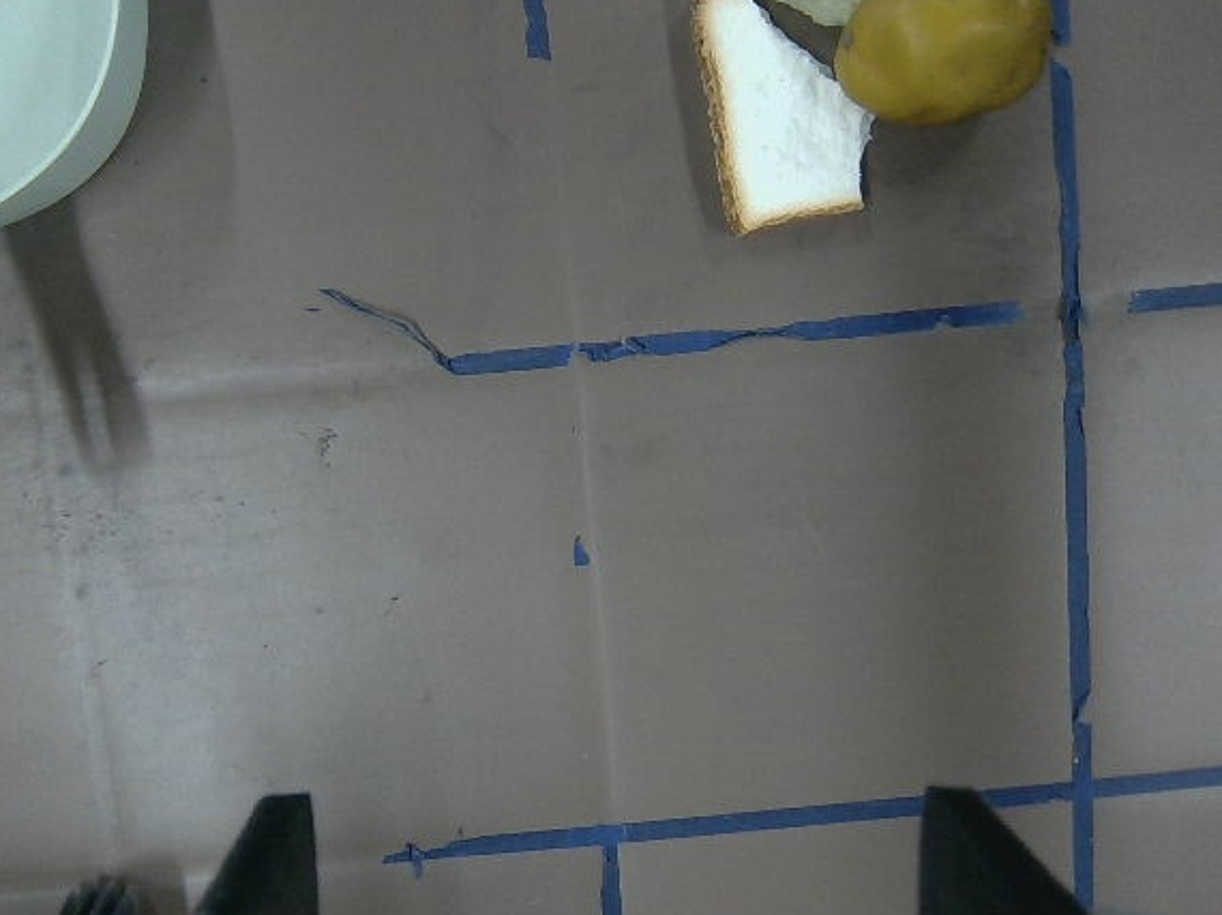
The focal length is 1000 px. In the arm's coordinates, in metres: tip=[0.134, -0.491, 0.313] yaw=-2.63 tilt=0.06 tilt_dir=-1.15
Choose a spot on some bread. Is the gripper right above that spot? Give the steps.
Bread: pixel (790, 136)
Going straight down, the gripper lands at: (564, 542)
Gap right in the picture ~ 0.104 m
Gap up in the picture ~ 0.183 m
Picture right, in the arm's axes = (cos(yaw), sin(yaw)) = (cos(-2.63), sin(-2.63)) = (-0.872, -0.490)
Picture up, in the arm's axes = (-sin(yaw), cos(yaw)) = (0.490, -0.872)
Move = gap right * picture right + gap up * picture up = 0.104 * (-0.872, -0.490) + 0.183 * (0.490, -0.872) = (-0.001, -0.211) m
Goal = tip + move = (0.134, -0.491) + (-0.001, -0.211) = (0.133, -0.702) m
Distance to move = sqrt((-0.001)**2 + (-0.211)**2) = 0.211 m
Lined up (within 0.02 m)? 0.211 >= 0.02, so no
